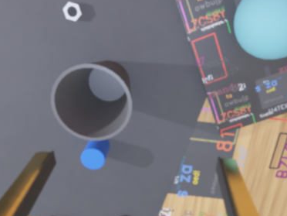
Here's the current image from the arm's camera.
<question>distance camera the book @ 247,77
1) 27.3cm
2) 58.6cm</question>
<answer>1</answer>
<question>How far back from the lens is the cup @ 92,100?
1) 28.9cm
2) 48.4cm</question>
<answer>1</answer>
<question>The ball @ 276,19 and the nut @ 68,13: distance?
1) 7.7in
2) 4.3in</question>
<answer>1</answer>
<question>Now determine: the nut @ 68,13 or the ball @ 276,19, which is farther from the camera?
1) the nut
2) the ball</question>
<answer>1</answer>
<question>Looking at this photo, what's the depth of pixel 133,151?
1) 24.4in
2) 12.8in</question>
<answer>2</answer>
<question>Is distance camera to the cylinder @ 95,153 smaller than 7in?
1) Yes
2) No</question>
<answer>2</answer>
